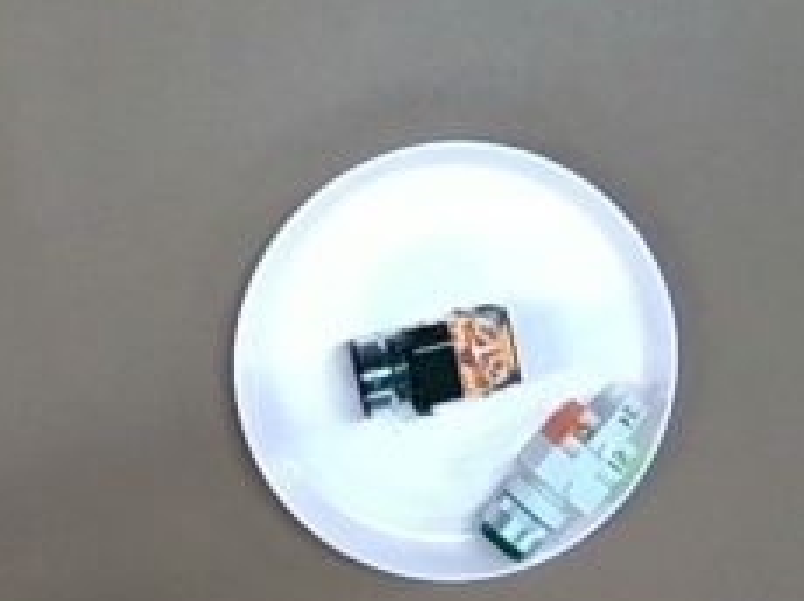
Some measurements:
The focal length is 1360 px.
Prompt: Is a plate in the frame?
Response: yep

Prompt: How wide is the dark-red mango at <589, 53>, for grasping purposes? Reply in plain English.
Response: I can't tell, because I don't see any dark-red mango.

Prompt: Can you see a switch?
Response: yep

